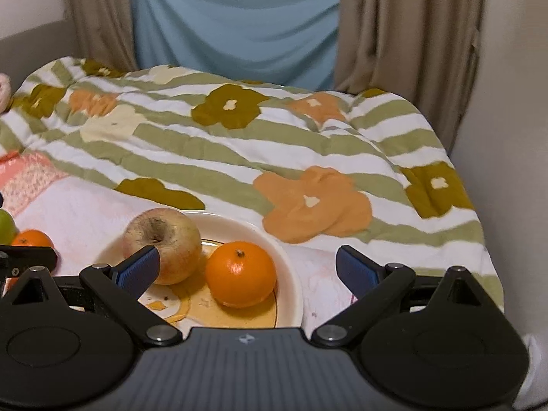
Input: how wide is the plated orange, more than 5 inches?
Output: No
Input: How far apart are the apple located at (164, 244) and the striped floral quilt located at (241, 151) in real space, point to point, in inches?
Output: 22.6 inches
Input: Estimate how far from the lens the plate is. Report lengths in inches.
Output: 9.4 inches
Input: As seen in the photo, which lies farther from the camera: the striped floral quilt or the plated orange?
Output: The striped floral quilt
